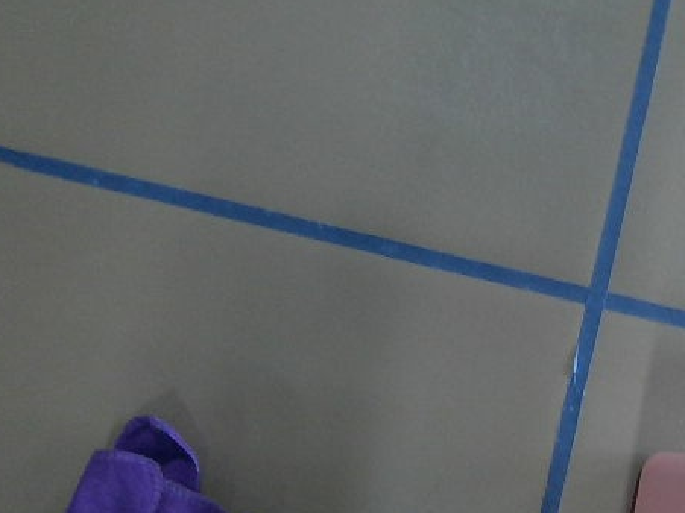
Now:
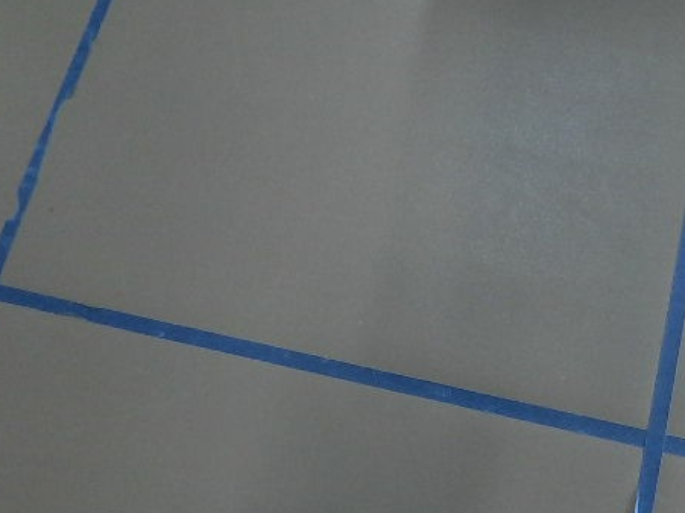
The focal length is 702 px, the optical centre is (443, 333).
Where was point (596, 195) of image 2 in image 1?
[551, 45]
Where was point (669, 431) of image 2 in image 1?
[610, 289]
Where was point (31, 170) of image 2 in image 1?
out of view
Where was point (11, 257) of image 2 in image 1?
out of view
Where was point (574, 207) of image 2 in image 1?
[529, 58]
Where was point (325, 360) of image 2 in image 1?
[270, 213]
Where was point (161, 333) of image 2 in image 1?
[96, 182]
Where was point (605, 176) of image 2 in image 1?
[561, 26]
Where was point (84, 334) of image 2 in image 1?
[13, 182]
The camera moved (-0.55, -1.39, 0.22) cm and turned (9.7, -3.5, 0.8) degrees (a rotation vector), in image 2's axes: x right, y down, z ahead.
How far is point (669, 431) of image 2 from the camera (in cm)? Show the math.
Same point in image 1: (610, 289)
Lens distortion: small
Corrected for the turn = (610, 289) rotated by (-9.7, 3.5, -0.8) degrees = (657, 406)
Shift in y = 406 - 431 = -25 px
Pixels from centre = 406 - 333 = 73 px
Depth = (focal length * move down - pixels from centre * move ahead) / shift = (702 * (-1.39) - 73 * 0.22) / (-25) = (-975.78 - 16.06) / (-25) = -991.84 / (-25) = 39.7 cm
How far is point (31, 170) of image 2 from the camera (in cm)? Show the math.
Same point in image 1: out of view, so can't triangulate
Estimated depth ≈ 43.8 cm
